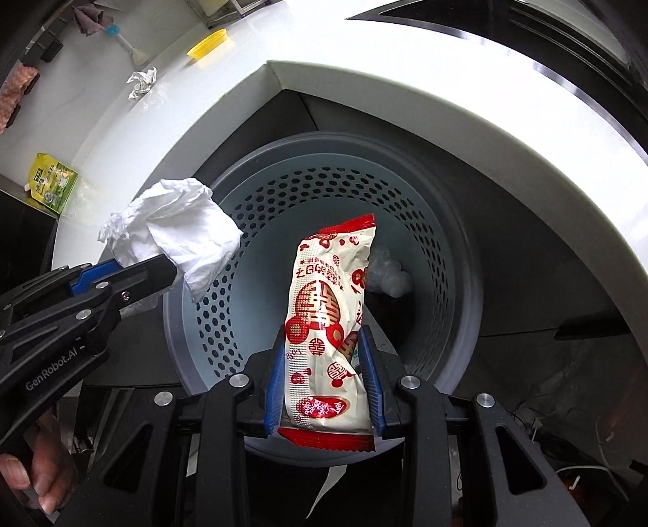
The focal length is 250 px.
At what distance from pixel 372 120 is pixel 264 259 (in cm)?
22.1

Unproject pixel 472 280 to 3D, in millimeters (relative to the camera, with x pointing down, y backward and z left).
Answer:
(9, -130, -88)

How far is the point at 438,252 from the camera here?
0.603 feet

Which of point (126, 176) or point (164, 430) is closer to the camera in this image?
point (164, 430)

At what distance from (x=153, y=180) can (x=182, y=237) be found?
0.10 meters

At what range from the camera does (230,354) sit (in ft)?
0.82

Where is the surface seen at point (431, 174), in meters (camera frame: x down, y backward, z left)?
(-0.061, -0.153, -0.073)

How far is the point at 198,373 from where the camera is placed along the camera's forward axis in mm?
191

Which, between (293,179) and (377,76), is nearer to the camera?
(377,76)

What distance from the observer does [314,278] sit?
0.11m

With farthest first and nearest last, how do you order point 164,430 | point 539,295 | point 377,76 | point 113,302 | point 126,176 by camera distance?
point 126,176, point 539,295, point 377,76, point 113,302, point 164,430

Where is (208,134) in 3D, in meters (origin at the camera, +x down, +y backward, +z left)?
(-0.112, -0.179, 0.099)

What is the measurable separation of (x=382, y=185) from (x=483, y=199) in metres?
0.09

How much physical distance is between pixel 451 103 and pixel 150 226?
165mm

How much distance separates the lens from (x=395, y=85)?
0.11 metres

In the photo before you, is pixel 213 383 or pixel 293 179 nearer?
pixel 213 383

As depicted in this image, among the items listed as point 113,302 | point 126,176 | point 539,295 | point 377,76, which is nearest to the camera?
point 113,302

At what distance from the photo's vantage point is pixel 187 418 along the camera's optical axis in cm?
5.9

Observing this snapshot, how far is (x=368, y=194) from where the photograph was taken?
0.25 m

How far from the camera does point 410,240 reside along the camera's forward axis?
0.812 feet

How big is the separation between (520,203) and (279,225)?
0.26 m

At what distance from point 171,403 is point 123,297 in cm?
5.9

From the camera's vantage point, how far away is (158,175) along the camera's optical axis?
16.9 centimetres
